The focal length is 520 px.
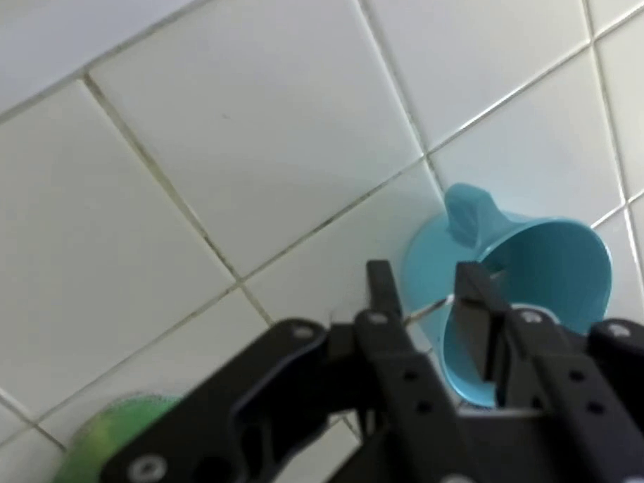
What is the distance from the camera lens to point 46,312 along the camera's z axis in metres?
0.221

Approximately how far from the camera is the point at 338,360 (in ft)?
0.392

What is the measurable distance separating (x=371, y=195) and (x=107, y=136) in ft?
0.400

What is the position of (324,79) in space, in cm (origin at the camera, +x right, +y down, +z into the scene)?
(0.1, -7.1, 22.6)

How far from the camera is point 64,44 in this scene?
0.617 ft

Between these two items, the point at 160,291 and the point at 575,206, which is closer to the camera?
the point at 160,291

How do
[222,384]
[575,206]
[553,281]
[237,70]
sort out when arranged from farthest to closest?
[575,206]
[553,281]
[237,70]
[222,384]

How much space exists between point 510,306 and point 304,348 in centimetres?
5.7

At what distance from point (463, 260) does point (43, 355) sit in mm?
188

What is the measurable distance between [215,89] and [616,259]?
28.3cm

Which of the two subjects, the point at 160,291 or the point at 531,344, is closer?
the point at 531,344

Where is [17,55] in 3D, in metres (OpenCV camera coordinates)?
(-0.107, -0.066, 0.185)

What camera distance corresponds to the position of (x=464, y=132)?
0.859 feet

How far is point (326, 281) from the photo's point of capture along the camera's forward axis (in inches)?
10.47

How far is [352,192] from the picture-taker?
0.825ft

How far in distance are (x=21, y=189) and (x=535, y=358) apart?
19.1 cm

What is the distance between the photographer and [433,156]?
0.854ft

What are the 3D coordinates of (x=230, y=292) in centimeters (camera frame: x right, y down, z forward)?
(-4.4, 2.4, 24.8)

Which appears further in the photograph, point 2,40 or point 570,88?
point 570,88

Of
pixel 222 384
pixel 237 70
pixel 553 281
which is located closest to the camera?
pixel 222 384

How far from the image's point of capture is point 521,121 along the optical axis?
27.2 centimetres

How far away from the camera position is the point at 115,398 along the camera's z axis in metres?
0.247

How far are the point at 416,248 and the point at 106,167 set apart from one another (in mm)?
151
